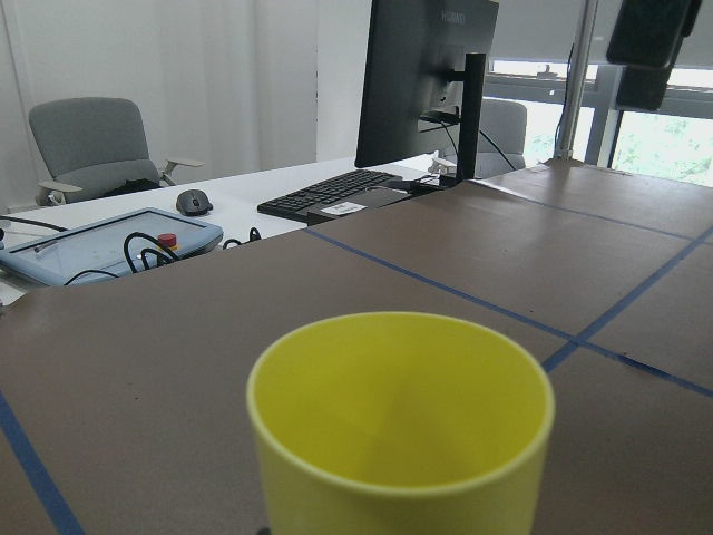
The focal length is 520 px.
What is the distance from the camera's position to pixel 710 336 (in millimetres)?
483

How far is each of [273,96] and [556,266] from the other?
6.094 feet

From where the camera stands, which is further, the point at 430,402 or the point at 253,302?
the point at 253,302

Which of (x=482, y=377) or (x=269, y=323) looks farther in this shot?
(x=269, y=323)

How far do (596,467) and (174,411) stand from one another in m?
0.284

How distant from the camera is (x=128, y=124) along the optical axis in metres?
1.952

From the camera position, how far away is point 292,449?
144 mm

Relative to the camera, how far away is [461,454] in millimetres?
150

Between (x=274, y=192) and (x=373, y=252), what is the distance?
0.632m

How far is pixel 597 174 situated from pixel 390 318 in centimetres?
106.6

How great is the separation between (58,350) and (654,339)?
1.720 ft

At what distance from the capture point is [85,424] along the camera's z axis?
0.349m

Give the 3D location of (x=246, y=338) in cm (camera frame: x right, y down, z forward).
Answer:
(-9.7, 6.1, 45.6)

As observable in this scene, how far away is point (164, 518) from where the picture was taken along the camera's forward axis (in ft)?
0.928

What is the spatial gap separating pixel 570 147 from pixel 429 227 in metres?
0.615

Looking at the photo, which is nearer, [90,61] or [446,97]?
[446,97]

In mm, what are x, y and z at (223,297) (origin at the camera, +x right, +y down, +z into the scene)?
(-136, 28, 526)

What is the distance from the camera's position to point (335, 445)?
0.512 feet

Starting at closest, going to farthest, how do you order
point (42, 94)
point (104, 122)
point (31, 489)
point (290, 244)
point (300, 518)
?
point (300, 518)
point (31, 489)
point (290, 244)
point (104, 122)
point (42, 94)

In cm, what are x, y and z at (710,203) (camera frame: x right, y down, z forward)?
(62.4, -11.7, 90.8)

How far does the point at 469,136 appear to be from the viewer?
105.0cm

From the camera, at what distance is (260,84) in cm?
223.8

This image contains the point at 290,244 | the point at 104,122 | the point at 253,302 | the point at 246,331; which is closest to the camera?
the point at 246,331
